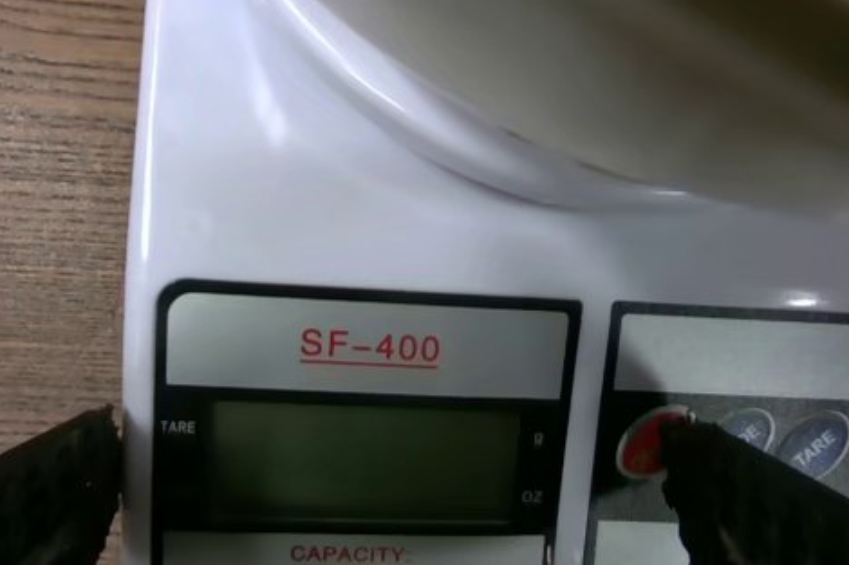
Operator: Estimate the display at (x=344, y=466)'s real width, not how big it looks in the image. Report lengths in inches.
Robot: 0.8 in
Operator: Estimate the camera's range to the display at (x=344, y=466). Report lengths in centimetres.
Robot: 9.6 cm
